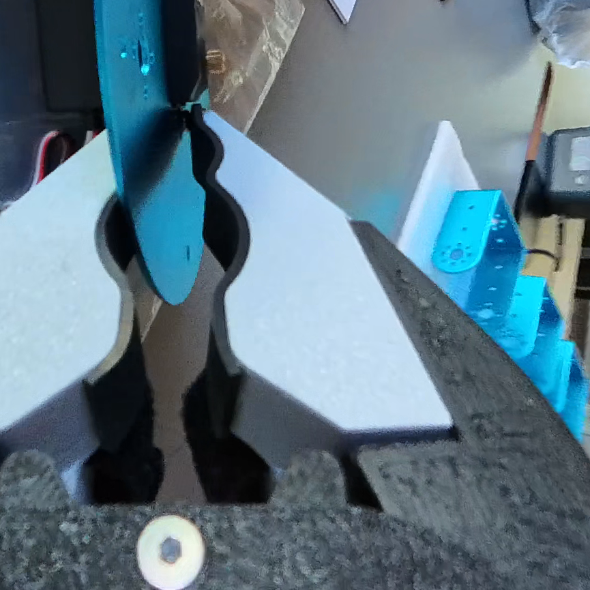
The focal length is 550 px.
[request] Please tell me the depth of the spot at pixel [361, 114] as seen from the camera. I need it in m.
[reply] Approximately 0.278 m.
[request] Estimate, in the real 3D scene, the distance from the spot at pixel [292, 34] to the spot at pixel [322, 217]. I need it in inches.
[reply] Roughly 6.3 in in a straight line.
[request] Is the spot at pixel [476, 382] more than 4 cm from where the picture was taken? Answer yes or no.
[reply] yes
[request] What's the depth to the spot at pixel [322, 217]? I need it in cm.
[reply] Around 9.9 cm.
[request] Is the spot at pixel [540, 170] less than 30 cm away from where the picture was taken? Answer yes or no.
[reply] no
